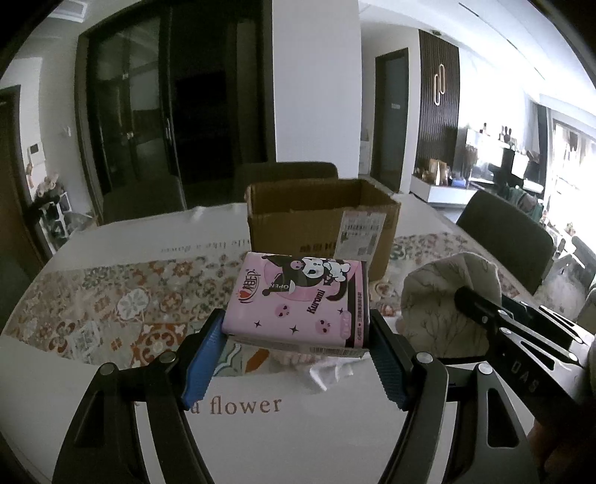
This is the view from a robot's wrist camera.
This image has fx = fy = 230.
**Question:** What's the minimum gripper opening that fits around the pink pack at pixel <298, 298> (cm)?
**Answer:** 7 cm

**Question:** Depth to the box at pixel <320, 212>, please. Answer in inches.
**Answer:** 12 in

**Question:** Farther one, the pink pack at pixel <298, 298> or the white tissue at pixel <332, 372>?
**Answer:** The white tissue

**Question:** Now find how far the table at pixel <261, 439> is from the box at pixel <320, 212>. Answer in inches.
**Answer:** 12 in

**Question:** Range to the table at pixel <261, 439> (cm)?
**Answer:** 19 cm

